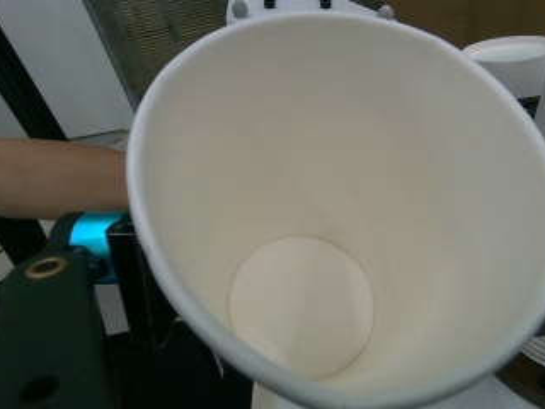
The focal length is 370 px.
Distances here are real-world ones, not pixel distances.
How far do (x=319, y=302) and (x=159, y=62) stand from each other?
275.9cm

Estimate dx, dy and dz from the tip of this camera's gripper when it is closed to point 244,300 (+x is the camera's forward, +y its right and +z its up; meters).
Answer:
(0.010, -0.026, -0.025)

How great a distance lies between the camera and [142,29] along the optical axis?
2.442m

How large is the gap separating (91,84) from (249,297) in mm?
2860

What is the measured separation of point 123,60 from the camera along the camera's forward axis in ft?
8.291

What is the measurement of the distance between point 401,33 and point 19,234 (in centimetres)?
57.8

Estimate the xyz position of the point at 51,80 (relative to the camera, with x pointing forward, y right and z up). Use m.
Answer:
(2.518, -1.441, 0.812)

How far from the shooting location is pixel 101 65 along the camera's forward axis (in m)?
2.520

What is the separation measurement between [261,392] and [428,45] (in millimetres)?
221

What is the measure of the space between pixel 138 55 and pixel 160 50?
149 millimetres

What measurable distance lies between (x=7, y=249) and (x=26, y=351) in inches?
22.77

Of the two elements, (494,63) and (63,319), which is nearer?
(63,319)

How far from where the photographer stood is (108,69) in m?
2.539

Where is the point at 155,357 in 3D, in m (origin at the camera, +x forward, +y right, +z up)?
(0.416, -0.127, -0.168)

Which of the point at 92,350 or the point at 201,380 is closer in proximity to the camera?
the point at 92,350

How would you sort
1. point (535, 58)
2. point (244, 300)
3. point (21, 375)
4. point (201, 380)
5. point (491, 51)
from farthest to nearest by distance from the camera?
point (201, 380), point (491, 51), point (535, 58), point (244, 300), point (21, 375)

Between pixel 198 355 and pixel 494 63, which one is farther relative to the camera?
pixel 198 355

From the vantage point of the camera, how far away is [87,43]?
2437 mm

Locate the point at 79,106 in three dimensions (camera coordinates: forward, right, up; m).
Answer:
(2.634, -1.325, 0.676)

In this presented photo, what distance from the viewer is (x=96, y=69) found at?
2528 millimetres

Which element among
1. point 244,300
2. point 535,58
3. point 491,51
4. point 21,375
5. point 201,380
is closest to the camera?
point 21,375

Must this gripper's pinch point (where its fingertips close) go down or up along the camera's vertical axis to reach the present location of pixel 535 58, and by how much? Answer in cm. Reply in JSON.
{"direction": "up", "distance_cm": 8.6}

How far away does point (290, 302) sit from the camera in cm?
12.2

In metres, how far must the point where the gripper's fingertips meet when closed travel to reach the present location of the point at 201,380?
0.329

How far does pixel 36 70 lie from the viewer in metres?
2.469

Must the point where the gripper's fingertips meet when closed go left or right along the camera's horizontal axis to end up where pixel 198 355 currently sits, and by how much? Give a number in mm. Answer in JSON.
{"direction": "left", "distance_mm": 95}

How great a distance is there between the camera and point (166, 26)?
245.5 centimetres
